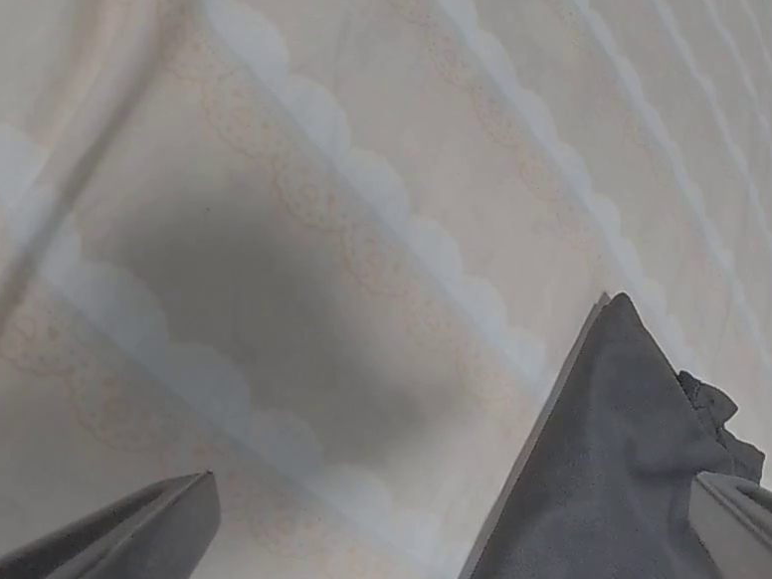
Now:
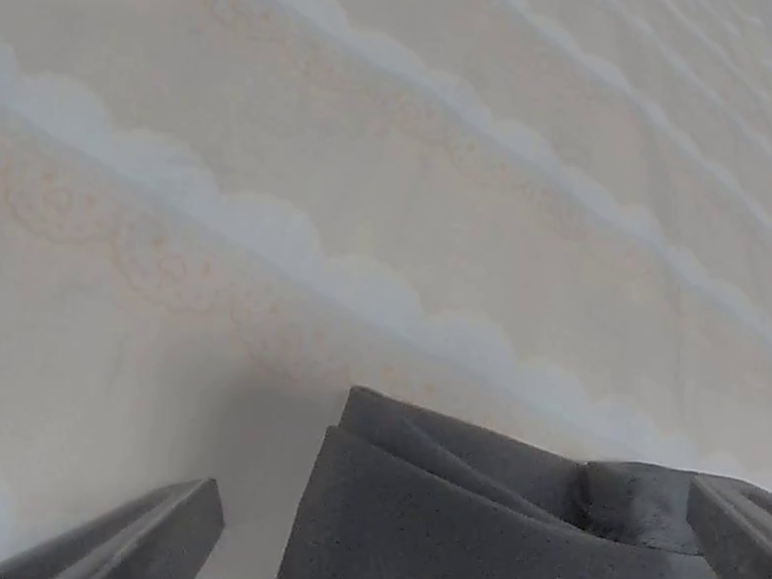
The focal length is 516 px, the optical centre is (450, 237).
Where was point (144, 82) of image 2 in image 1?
[568, 111]
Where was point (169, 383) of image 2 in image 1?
[564, 277]
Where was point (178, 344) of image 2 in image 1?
[570, 260]
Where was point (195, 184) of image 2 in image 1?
[583, 181]
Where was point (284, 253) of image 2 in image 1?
[607, 228]
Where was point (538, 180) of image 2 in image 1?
[695, 220]
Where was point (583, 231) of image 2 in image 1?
[704, 255]
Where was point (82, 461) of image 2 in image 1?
[532, 303]
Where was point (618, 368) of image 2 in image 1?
[697, 333]
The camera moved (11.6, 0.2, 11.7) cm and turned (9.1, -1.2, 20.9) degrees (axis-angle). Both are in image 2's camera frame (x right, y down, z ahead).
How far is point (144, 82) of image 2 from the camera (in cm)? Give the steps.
In image 1: (568, 111)
Lens distortion: too large to triangulate
Depth ≈ 11.4 cm
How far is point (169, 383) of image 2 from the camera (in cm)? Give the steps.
In image 1: (564, 277)
Lens distortion: too large to triangulate
Depth ≈ 9.2 cm
